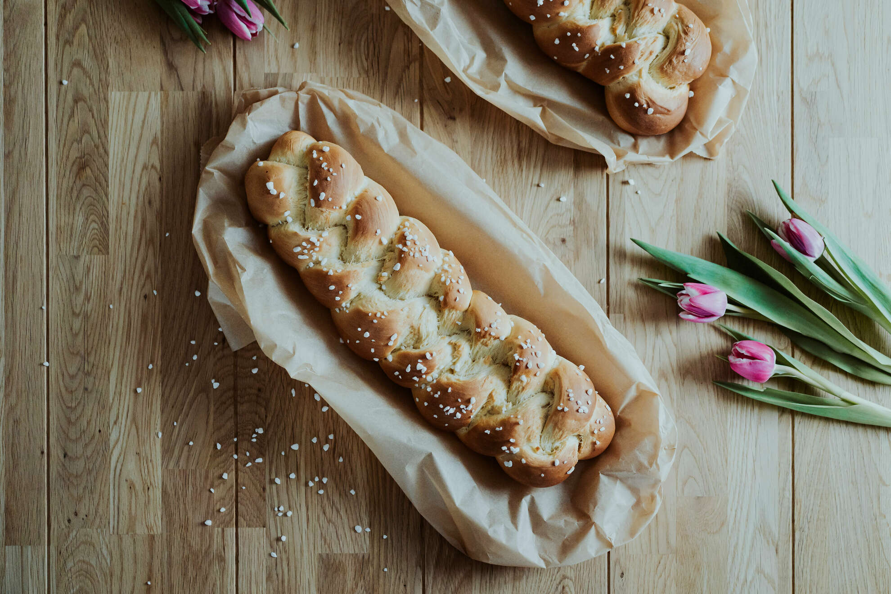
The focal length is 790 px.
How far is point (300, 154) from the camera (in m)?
0.59
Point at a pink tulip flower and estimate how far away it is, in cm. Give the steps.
Pixel: (800, 239)
Edge pixels: (777, 229), (824, 249)
Apparent size = √((824 - 777)² + (249 - 229)²) = 51 px
Physical size ≈ 4.0 cm
Depth = focal length · physical size / apparent size = 790 · 4.0 / 51 = 62.0 cm
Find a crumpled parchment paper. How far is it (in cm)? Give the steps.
Pixel: (385, 403)
Edge pixels: (231, 126), (631, 535)
Apparent size = √((631 - 231)² + (535 - 126)²) = 572 px
Physical size ≈ 43.7 cm
Depth = focal length · physical size / apparent size = 790 · 43.7 / 572 = 60.4 cm
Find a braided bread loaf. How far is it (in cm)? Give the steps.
Pixel: (424, 316)
Edge pixels: (258, 161), (577, 461)
Apparent size = √((577 - 258)² + (461 - 161)²) = 438 px
Physical size ≈ 32.3 cm
Depth = focal length · physical size / apparent size = 790 · 32.3 / 438 = 58.3 cm
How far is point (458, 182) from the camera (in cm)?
61.2
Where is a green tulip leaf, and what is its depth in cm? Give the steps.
Pixel: (816, 273)
Edge pixels: (764, 231), (867, 310)
Apparent size = √((867 - 764)² + (310 - 231)²) = 130 px
Physical size ≈ 10.2 cm
Depth = focal length · physical size / apparent size = 790 · 10.2 / 130 = 62.0 cm
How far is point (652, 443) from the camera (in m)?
0.60
